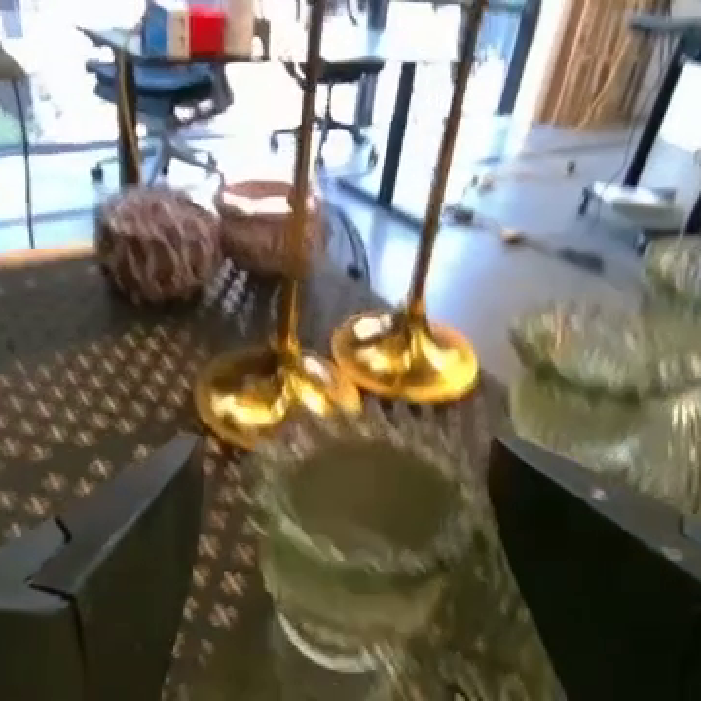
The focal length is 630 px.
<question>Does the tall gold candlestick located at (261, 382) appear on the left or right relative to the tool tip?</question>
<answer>Left</answer>
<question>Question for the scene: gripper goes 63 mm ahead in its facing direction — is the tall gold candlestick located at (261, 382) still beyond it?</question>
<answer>Yes</answer>
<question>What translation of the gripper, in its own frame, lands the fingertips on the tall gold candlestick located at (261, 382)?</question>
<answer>26 mm to the left, 43 mm down, 136 mm forward</answer>
